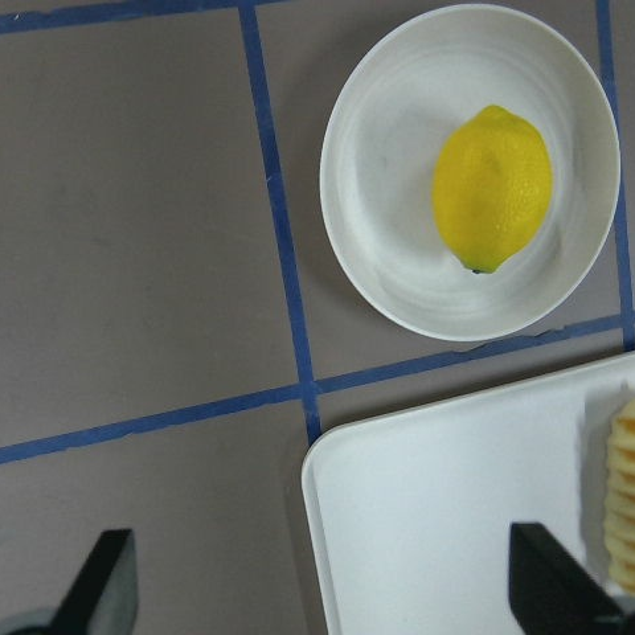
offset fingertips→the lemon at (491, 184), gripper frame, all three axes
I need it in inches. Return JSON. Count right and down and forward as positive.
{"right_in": 4.2, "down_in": -4.3, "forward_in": 7.3}

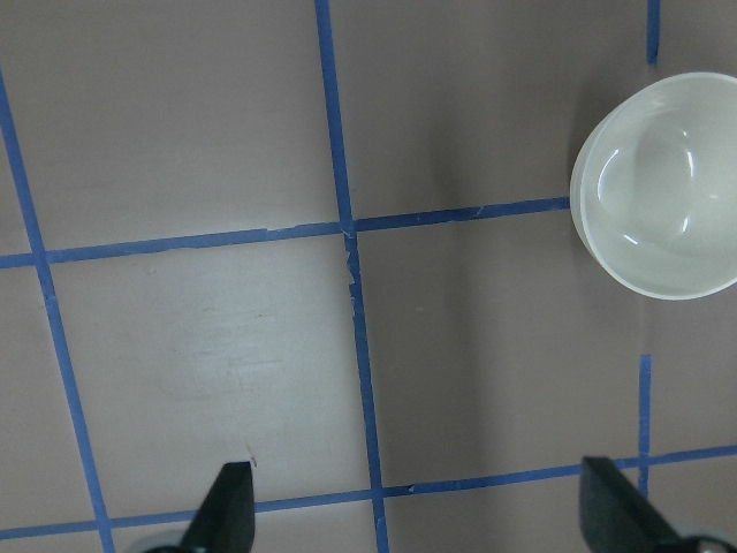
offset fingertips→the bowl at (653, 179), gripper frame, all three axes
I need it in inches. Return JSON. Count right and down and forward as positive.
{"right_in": 8.3, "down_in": -4.2, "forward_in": 11.0}

